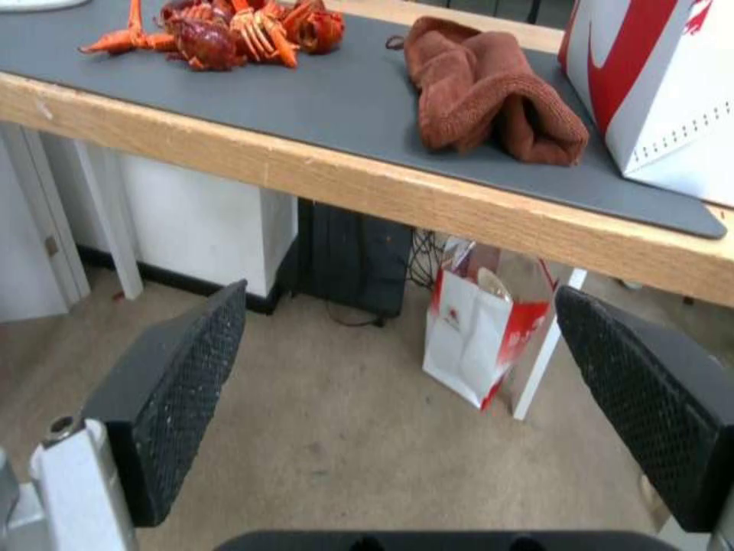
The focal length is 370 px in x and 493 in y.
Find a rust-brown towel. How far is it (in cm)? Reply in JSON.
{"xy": [518, 112], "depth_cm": 23.4}
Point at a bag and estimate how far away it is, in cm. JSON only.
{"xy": [493, 293], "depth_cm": 91.1}
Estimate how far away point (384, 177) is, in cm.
22.1
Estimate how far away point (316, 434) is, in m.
0.949
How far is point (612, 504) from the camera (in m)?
0.873
